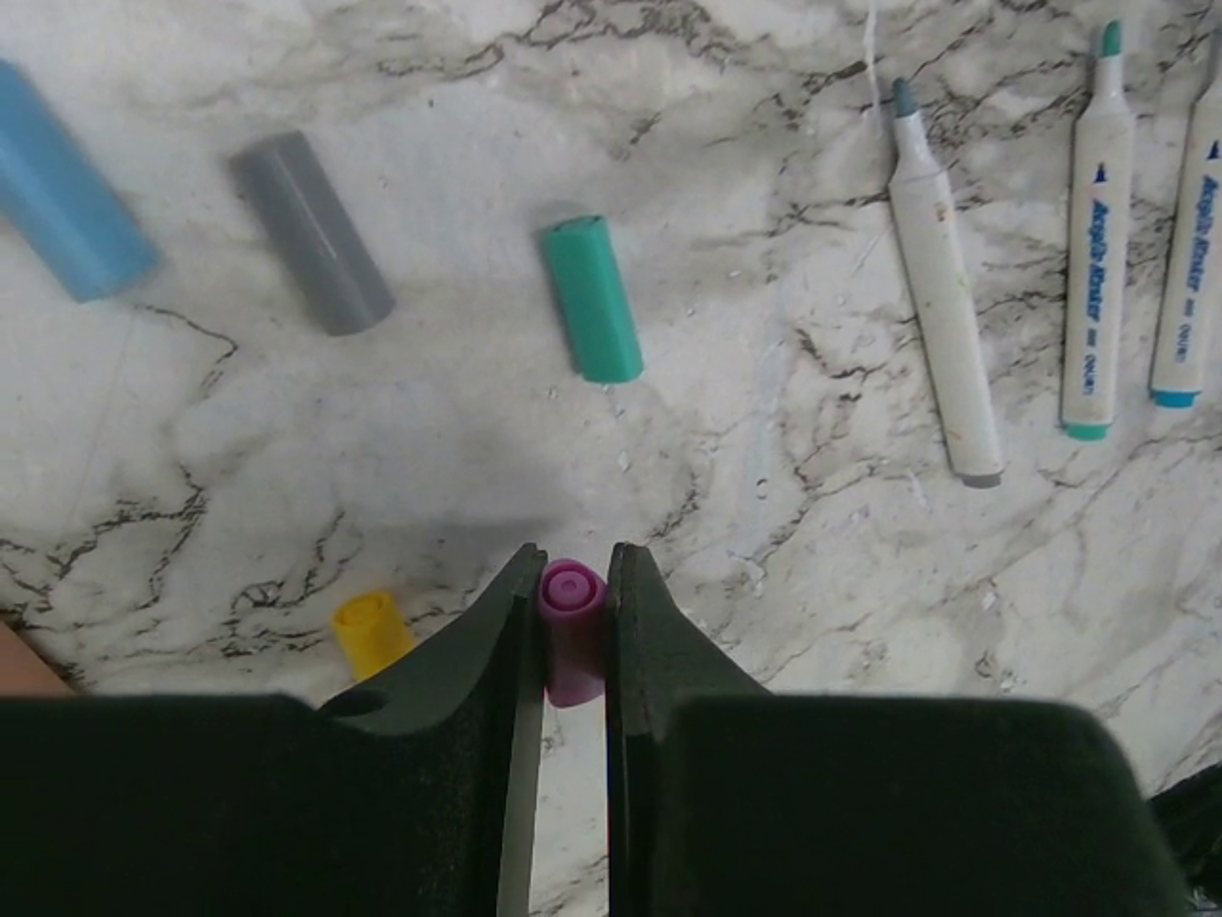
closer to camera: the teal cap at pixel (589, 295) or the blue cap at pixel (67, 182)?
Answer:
The blue cap
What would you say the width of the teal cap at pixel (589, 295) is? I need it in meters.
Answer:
0.014 m
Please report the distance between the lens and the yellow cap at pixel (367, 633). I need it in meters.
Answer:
0.146 m
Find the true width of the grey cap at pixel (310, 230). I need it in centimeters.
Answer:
1.3 cm
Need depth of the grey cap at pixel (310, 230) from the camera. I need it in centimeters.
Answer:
11.7 cm
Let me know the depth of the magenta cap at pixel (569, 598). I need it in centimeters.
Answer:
12.4 cm
